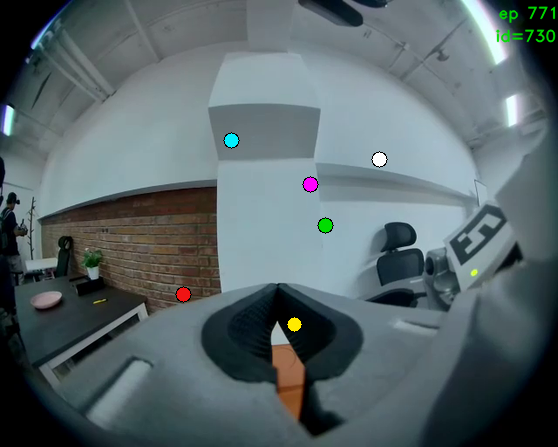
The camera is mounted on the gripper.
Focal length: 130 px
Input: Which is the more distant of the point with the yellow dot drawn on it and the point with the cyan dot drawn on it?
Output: point with the cyan dot drawn on it
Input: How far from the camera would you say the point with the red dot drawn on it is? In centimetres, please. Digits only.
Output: 62.5
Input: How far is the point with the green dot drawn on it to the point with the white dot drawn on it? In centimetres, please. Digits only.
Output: 50.3
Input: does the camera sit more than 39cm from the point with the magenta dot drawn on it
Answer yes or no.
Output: Yes
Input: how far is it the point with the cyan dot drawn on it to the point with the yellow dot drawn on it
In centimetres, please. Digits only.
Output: 56.5
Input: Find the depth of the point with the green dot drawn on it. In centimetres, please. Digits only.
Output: 71.4
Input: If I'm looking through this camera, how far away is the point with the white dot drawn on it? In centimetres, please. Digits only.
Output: 59.5
